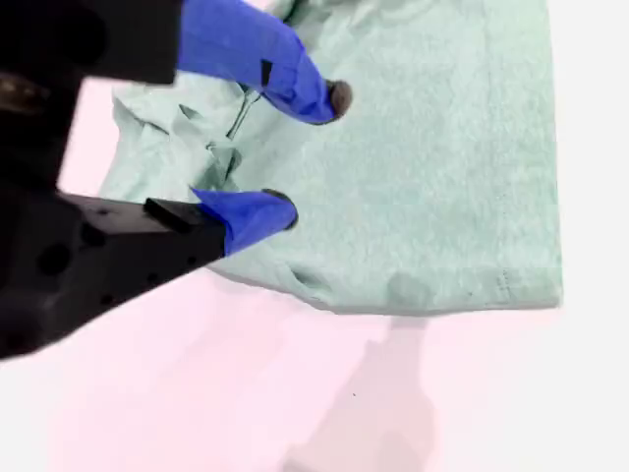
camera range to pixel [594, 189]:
15.2 cm.
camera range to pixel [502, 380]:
14.9 cm.
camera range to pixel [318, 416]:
18.1 cm.
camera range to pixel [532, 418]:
14.1 cm.
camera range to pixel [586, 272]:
14.7 cm.
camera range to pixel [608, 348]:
13.7 cm.
